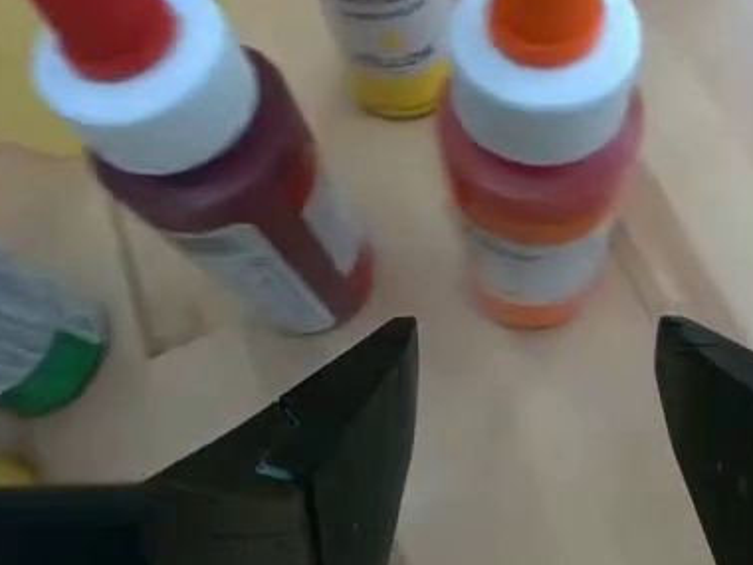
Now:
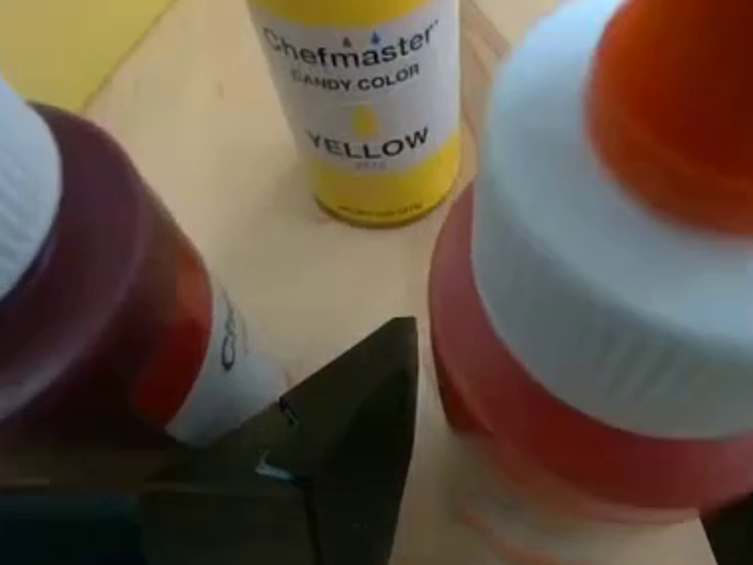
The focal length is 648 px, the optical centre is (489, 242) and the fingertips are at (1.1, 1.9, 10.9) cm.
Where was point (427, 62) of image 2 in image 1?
out of view
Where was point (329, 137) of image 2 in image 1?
[367, 54]
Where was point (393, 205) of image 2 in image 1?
[411, 101]
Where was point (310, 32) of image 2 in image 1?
out of view
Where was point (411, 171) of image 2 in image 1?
[421, 75]
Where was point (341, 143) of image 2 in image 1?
[375, 58]
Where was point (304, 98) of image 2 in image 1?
[349, 27]
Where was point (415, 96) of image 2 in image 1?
[422, 22]
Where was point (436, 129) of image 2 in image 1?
[436, 45]
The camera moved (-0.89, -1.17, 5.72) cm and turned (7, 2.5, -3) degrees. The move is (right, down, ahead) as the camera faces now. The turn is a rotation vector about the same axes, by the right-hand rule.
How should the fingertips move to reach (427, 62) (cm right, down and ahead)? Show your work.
Match in image 1: out of view, so can't triangulate
Depth by eye ≈ 10.7 cm
Right of the camera = (x − centre x) × depth / focal length = (427 − 489) × 10.7 / 648 = -1.0 cm
Down from the camera = (y − centre y) × depth / focal length = (62 − 242) × 10.7 / 648 = -3.0 cm
From the fingertips = (right, down, depth) − fingertips = (-1.0, -3.0, 10.7) − (1.1, 1.9, 10.9) = (-2.1, -4.9, -0.2) cm
If I closed now, would that point be between the fingertips? no
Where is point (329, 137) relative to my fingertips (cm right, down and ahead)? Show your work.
Match in image 1: (367, 54)
Lens distortion: small
With the camera's turn undone = (367, 54) rotated by (-7, -2.5, 3) degrees = (349, 129)
Parallax in x = 349 − 329 = 20 px
Pixels from centre = 349 − 489 = -140 px
Depth = (focal length × move right − pixels from centre × move ahead) / parallax = (648 × (-0.89) − (-140) × 5.72) / 20 = (-576.72 − (-800.8)) / 20 = 224.08 / 20 = 11.2 cm
Right of the camera = (x − centre x) × depth / focal length = (329 − 489) × 11.2 / 648 = -2.8 cm
Down from the camera = (y − centre y) × depth / focal length = (137 − 242) × 11.2 / 648 = -1.8 cm
From the fingertips = (right, down, depth) − fingertips = (-2.8, -1.8, 11.2) − (1.1, 1.9, 10.9) = (-3.9, -3.7, 0.3) cm
If I closed now, would that point be between the fingertips? no
